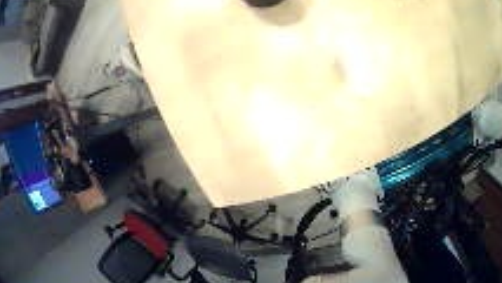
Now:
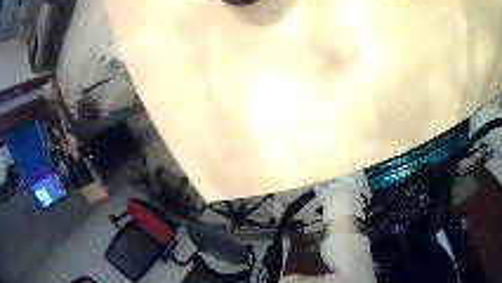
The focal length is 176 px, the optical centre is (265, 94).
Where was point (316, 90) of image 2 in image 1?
[331, 88]
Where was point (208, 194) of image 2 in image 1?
[216, 198]
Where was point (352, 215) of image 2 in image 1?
[370, 209]
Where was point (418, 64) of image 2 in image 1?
[422, 63]
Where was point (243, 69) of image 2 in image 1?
[261, 68]
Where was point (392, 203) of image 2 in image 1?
[403, 205]
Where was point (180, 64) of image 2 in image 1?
[196, 64]
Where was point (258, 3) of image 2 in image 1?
[278, 5]
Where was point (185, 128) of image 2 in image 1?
[196, 129]
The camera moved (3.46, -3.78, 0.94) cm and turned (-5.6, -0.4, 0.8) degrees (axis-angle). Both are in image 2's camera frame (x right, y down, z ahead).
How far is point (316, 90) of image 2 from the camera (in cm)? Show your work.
Same point in image 1: (331, 88)
Lens distortion: small
Without the rotation = (331, 88) rotated by (5.6, 0.4, -0.8) degrees = (333, 70)
Shift in y = 70 - 90 = -20 px
Pixels from centre = 70 - 94 = -24 px
Depth = (focal length · move down - pixels from centre · move ahead) / shift = (176 · (-3.78) - (-24) · 0.94) / (-20) = (-665.28 - (-22.56)) / (-20) = -642.72 / (-20) = 32.1 cm
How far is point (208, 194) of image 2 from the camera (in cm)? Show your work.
Same point in image 1: (216, 198)
Lens distortion: too large to triangulate
Estimated depth ≈ 46.7 cm
